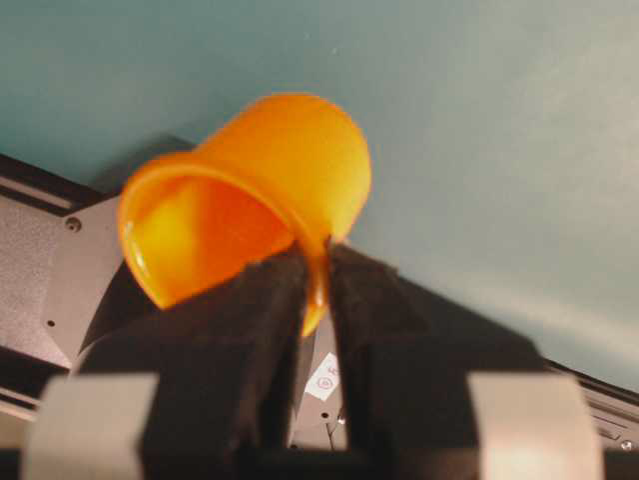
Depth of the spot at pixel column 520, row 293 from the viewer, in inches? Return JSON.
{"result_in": 15.9}
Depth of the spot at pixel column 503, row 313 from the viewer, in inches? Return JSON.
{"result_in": 16.2}
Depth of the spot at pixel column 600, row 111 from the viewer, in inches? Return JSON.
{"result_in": 13.5}
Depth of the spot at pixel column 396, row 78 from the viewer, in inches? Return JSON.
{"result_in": 13.4}
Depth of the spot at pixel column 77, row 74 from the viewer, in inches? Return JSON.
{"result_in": 13.8}
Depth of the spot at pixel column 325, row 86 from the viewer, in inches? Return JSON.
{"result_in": 13.6}
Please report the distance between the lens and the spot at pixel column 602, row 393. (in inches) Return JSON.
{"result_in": 17.0}
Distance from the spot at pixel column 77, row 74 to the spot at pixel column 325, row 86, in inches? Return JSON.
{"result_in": 5.4}
